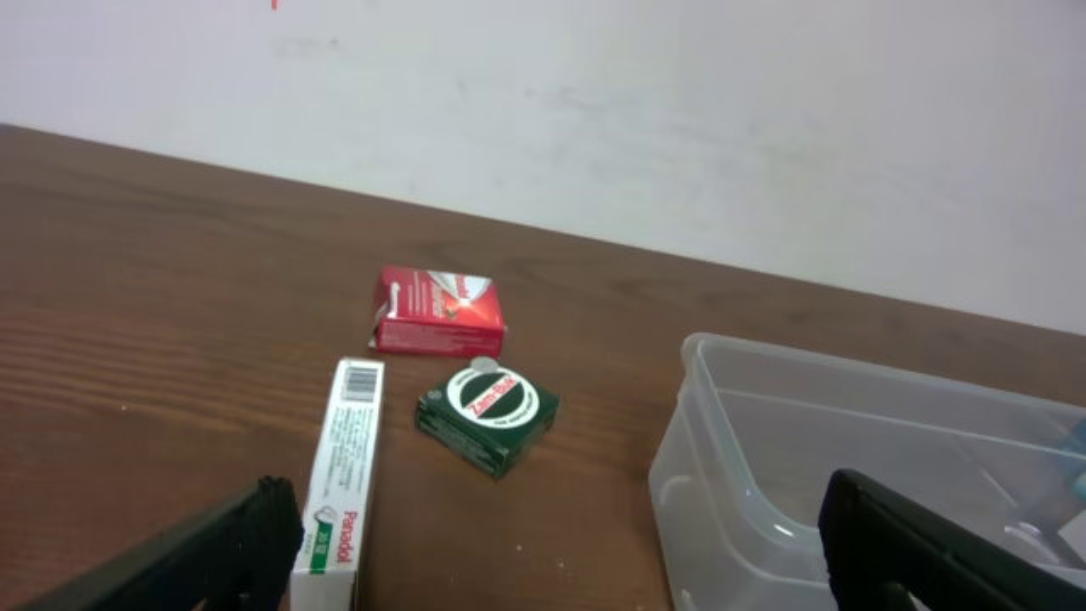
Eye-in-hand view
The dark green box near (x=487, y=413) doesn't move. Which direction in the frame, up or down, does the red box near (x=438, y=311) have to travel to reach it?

Down.

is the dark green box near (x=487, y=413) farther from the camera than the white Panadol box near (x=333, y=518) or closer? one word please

Farther.

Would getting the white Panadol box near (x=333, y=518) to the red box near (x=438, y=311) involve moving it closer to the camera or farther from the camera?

Farther.

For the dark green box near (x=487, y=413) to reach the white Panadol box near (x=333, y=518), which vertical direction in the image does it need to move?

Down.

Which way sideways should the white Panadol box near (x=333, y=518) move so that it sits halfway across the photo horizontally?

Right.

